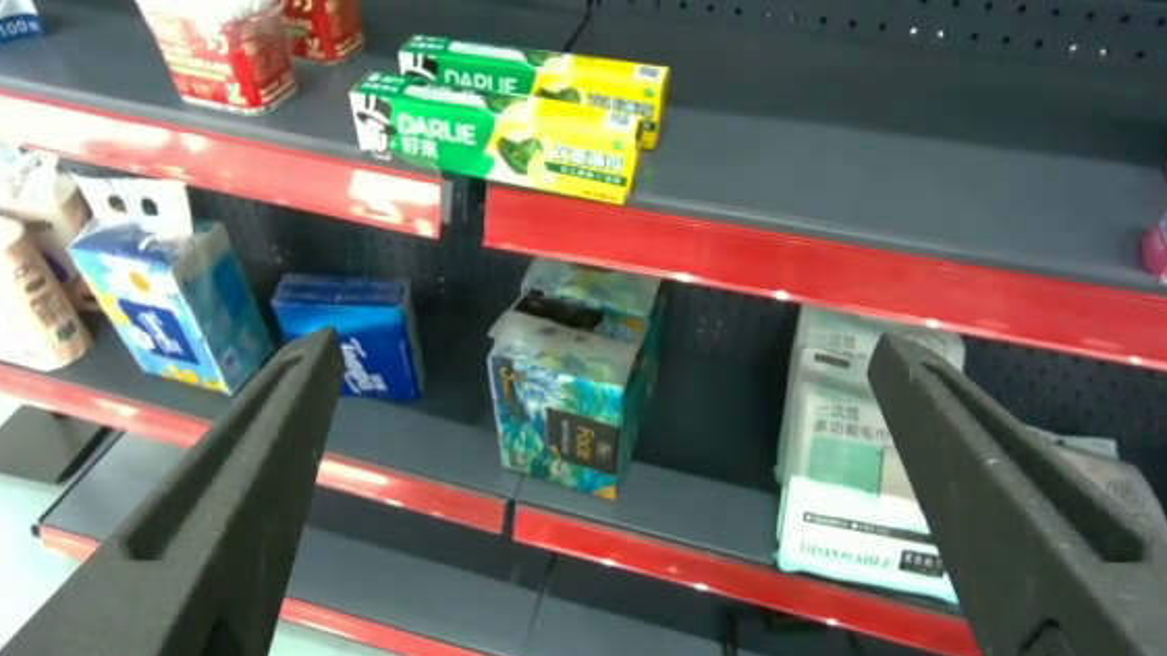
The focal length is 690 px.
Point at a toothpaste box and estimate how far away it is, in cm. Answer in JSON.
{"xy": [167, 281], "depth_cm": 67.2}
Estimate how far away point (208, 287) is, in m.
0.713
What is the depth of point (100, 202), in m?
0.689
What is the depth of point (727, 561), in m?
0.673
